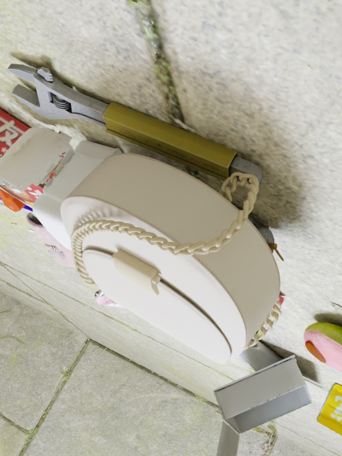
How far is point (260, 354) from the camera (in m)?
1.10
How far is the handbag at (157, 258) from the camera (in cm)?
55.5
